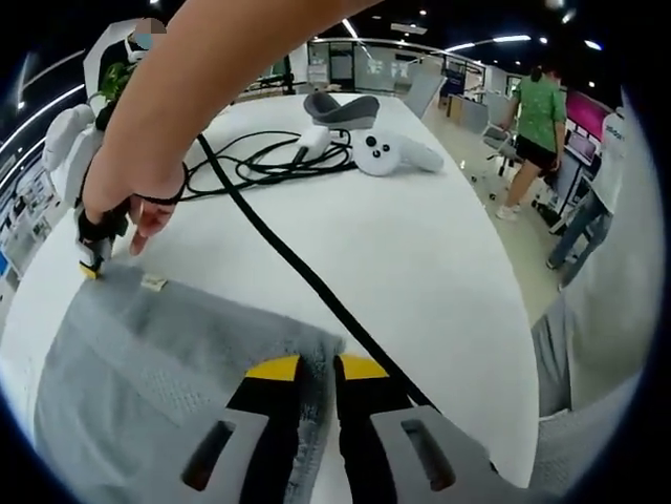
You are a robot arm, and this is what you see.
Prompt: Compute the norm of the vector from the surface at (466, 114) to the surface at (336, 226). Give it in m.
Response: Roughly 5.726 m.

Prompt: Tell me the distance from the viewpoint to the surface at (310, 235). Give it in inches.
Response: Roughly 8.0 in.

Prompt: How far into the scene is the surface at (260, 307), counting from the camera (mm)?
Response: Roughly 152 mm.

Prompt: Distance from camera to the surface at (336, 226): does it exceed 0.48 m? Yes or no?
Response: No.

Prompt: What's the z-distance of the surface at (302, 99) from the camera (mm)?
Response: Roughly 938 mm.

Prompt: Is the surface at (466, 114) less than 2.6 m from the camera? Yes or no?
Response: No.

